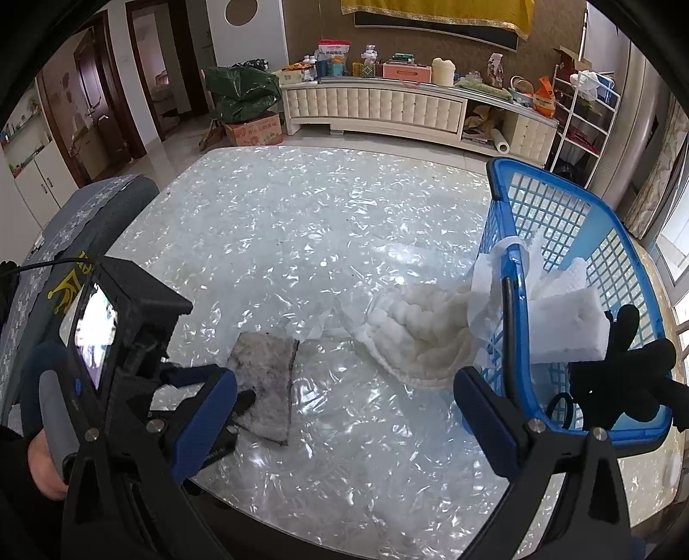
[request] Let me check the distance from the blue lattice basket at (556, 215) to the cardboard box at (254, 131). Measure in millimeters.
[reply] About 1605 mm.
[request] Depth check: which is nearer the camera, the cardboard box at (254, 131) or the blue lattice basket at (556, 215)?
[reply] The blue lattice basket.
[request] Need depth of pixel (411, 348) from the camera. Measure in millimeters.
[reply] About 225 mm.
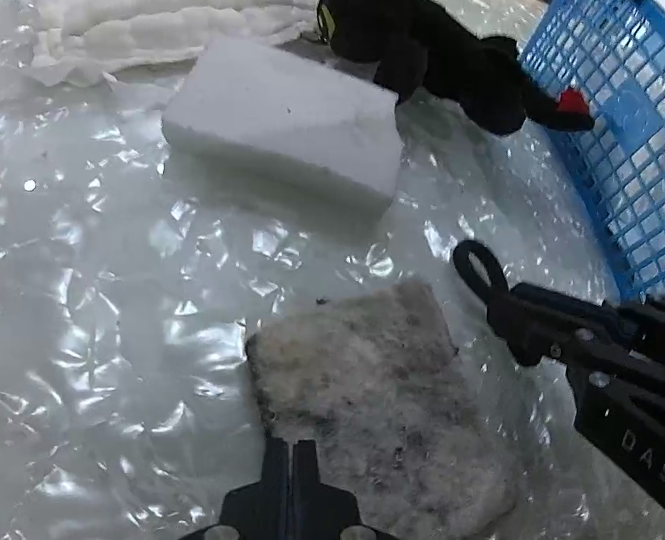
[request] Let me check the distance from pixel (106, 521) to the white block at (286, 132). Measure in millimeters.
[reply] About 145 mm.
[request] Depth check: which is nearer the camera, pixel (437, 250) or the white block at (286, 132)?
[reply] The white block at (286, 132).
[request] Need depth of pixel (291, 80) from the camera. Measure in millimeters.
[reply] About 165 mm.
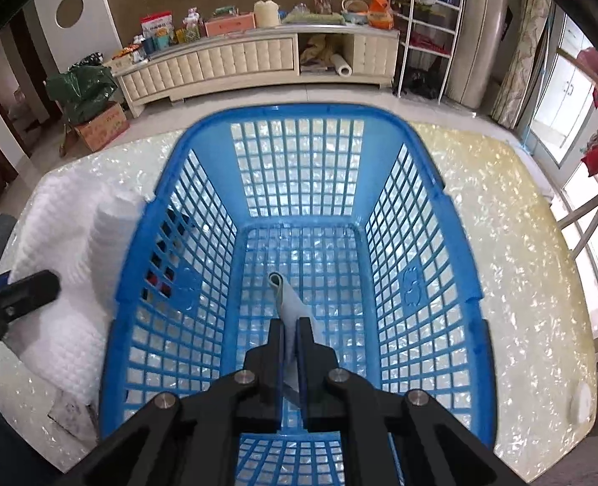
[request] Let me check the distance from pixel (337, 380) to the basket at (299, 112). Measure in millimeters.
[reply] About 183 mm.
[request] Depth check: which is nearer the camera, pixel (461, 131) or pixel (141, 85)?
[reply] Pixel (461, 131).
[request] Need depth of pixel (490, 139) from the camera. Measure in millimeters.
[reply] About 386 mm.
